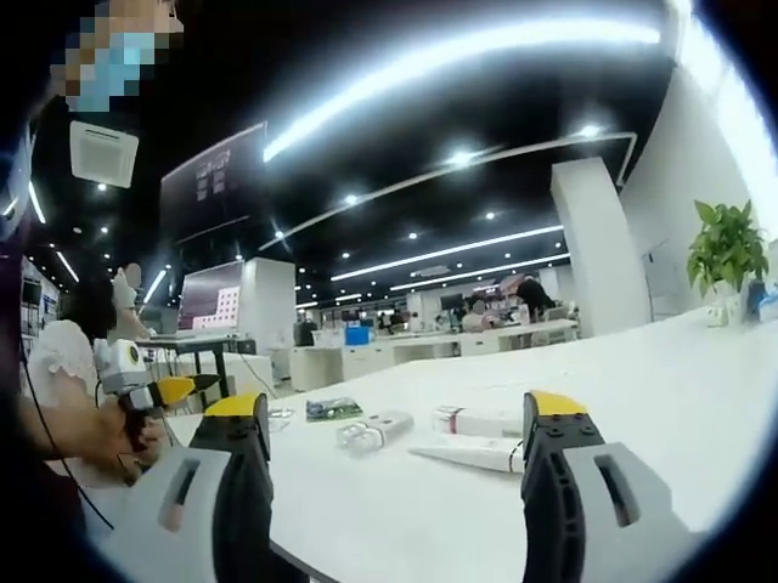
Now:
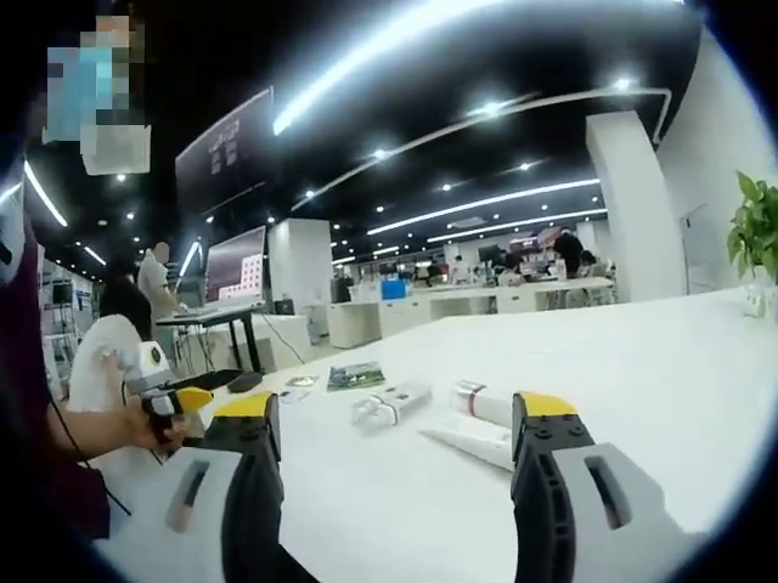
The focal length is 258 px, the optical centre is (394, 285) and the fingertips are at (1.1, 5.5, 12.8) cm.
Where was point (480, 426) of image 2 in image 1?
[470, 440]
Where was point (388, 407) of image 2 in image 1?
[374, 430]
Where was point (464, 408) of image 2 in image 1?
[447, 429]
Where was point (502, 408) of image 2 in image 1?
[485, 425]
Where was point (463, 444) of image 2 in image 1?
[456, 456]
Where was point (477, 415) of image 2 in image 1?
[462, 433]
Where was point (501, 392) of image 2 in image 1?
[482, 413]
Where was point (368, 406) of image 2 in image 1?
[354, 430]
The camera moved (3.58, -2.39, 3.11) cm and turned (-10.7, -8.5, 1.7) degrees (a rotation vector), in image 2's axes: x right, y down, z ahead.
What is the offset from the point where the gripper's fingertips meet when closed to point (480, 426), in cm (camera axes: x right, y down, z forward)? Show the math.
In image 1: (470, 440)
Lens distortion: too large to triangulate
Depth: about 24.4 cm
Right of the camera: about 9.6 cm
Down from the camera: about 15.9 cm
Offset = (right, down, depth) - fingertips = (9.6, 15.9, 24.4) - (1.1, 5.5, 12.8) = (8.5, 10.4, 11.6) cm
Is that point where the fingertips would close? no
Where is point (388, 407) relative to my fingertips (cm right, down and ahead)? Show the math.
In image 1: (374, 430)
Lens distortion: too large to triangulate
Depth: about 31.8 cm
Right of the camera: about -0.8 cm
Down from the camera: about 16.5 cm
Offset = (right, down, depth) - fingertips = (-0.8, 16.5, 31.8) - (1.1, 5.5, 12.8) = (-1.9, 11.0, 19.0) cm
Is that point where the fingertips would close? no
